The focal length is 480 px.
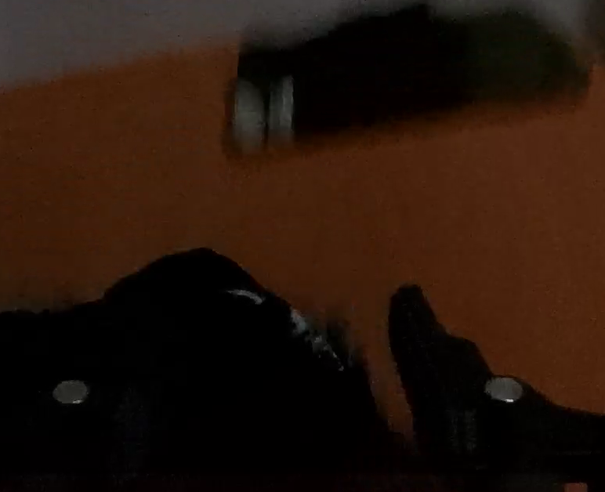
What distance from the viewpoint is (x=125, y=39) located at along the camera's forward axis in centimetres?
95.9

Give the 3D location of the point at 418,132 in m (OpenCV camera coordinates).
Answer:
(0.165, -0.156, 0.651)

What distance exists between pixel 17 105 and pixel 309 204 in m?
0.790

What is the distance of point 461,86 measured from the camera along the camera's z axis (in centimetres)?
65.9

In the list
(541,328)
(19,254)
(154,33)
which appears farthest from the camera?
(154,33)

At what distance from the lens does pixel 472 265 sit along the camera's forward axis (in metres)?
0.498

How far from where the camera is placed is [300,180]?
2.050 feet

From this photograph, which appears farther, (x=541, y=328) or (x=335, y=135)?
(x=335, y=135)

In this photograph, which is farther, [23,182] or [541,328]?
[23,182]

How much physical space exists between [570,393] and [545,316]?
0.088 m

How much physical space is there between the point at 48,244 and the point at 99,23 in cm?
59.6

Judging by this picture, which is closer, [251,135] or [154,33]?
[251,135]

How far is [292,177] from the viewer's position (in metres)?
0.633

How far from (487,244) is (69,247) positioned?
526mm

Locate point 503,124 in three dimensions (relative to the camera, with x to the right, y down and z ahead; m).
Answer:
(0.292, -0.166, 0.637)

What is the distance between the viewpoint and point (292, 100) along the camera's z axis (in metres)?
0.698

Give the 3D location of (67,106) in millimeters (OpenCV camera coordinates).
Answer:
(-491, -278, 888)

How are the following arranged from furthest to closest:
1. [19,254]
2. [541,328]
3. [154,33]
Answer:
1. [154,33]
2. [19,254]
3. [541,328]

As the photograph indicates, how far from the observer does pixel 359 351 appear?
45.1cm

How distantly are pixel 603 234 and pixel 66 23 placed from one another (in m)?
1.105

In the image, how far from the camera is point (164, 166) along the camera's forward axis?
69.0cm

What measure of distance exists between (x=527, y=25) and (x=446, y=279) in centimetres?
53.7

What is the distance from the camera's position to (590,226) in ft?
1.626
